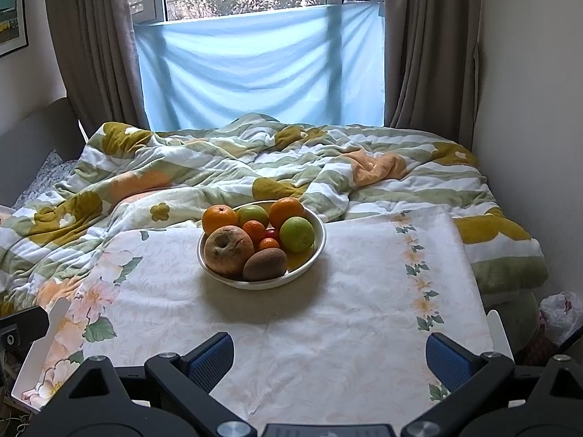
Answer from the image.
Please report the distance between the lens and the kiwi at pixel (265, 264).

Roughly 0.417 metres.

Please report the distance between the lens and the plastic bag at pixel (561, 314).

Roughly 0.692 metres.

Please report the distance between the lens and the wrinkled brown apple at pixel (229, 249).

Roughly 0.414 metres.

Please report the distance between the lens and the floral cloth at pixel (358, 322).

Roughly 0.404 metres.

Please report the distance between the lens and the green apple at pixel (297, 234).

Roughly 0.469 metres.

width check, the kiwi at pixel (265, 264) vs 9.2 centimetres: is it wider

No.

